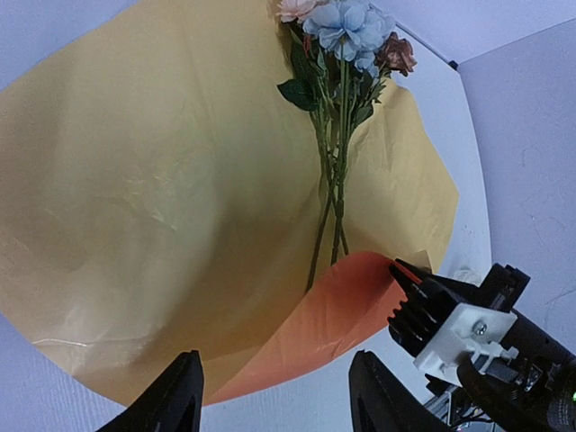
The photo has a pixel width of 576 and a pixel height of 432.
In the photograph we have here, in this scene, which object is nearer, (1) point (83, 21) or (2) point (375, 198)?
(1) point (83, 21)

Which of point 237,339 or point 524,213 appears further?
point 524,213

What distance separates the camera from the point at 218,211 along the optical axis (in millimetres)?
260

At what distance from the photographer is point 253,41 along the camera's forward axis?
0.308 m

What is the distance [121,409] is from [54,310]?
0.095 metres

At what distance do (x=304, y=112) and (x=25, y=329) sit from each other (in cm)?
34.0

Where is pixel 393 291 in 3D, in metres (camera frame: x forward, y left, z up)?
(0.245, -0.097, -0.069)

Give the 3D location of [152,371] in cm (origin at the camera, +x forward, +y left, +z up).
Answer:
(20.9, 10.2, -12.9)

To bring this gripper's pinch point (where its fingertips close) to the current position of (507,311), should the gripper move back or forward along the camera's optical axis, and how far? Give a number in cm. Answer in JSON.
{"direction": "forward", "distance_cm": 5.7}

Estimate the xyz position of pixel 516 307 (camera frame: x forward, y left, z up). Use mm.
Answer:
(564, -571, -235)

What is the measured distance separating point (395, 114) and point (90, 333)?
460 millimetres

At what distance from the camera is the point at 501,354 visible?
0.478 ft

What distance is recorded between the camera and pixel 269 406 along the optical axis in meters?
0.259

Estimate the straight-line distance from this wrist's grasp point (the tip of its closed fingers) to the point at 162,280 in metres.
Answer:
0.162

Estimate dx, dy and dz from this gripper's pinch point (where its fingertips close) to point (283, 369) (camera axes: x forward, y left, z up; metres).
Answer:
(0.107, -0.002, -0.063)

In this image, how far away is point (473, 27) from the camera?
530 millimetres

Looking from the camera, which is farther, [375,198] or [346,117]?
[375,198]

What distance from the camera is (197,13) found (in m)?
0.273

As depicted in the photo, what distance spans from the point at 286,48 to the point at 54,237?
314mm

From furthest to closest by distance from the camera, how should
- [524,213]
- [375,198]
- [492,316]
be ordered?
1. [524,213]
2. [375,198]
3. [492,316]

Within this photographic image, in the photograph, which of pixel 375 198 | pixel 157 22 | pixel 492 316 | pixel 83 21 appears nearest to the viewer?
pixel 492 316

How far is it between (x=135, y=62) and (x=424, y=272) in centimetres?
30.3

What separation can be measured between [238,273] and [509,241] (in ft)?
2.228

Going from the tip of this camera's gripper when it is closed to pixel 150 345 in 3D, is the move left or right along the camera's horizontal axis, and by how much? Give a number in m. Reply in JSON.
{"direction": "left", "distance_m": 0.103}

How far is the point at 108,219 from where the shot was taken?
0.686 ft

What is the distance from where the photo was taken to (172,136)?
24.6 centimetres

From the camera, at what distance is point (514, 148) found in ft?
1.913
